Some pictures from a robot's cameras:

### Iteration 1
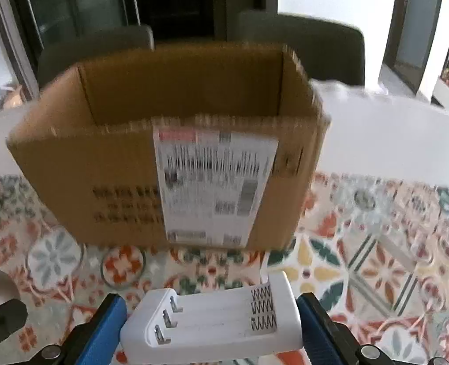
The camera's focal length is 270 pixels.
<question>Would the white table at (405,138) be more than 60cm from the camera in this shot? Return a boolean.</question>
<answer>False</answer>
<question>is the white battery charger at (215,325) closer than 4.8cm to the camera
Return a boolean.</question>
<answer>False</answer>
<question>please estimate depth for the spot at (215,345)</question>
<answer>8.7cm</answer>
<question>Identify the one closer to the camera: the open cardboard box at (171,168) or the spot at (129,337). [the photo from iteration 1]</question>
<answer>The spot at (129,337)</answer>

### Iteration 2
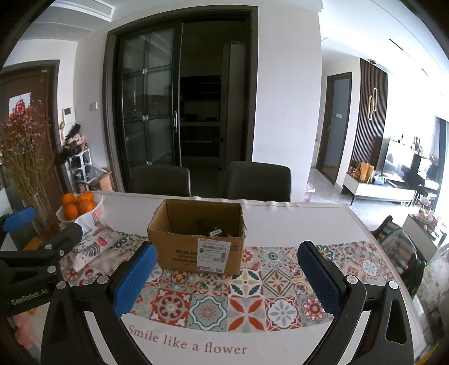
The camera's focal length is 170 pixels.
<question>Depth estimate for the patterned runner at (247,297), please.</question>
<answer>38.6cm</answer>
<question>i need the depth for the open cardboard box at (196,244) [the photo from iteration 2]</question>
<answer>38.8cm</answer>
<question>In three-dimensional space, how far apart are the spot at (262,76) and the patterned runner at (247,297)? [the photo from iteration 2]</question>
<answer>152.8cm</answer>
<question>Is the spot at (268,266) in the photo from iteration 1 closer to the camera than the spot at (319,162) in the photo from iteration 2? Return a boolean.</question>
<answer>True</answer>
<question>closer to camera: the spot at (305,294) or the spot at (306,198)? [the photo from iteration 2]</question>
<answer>The spot at (305,294)</answer>
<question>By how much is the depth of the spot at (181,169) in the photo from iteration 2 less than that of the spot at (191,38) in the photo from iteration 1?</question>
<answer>199.5cm</answer>
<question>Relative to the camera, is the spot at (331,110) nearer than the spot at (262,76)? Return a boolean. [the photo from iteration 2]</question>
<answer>False</answer>
